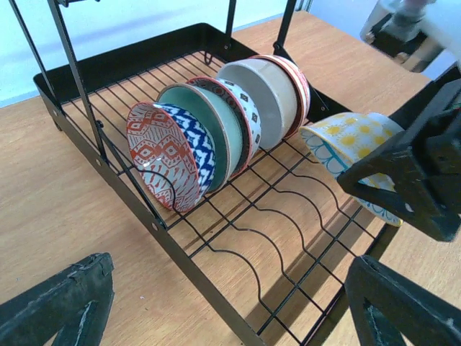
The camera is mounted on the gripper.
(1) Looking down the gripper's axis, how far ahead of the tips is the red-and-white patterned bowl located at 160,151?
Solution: 23.7 centimeters.
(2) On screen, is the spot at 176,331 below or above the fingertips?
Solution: Below.
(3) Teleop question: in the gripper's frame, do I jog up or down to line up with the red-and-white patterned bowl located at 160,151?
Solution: Down.
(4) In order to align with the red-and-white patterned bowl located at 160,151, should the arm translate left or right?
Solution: Left.
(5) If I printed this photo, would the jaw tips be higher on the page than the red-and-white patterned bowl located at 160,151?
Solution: No.
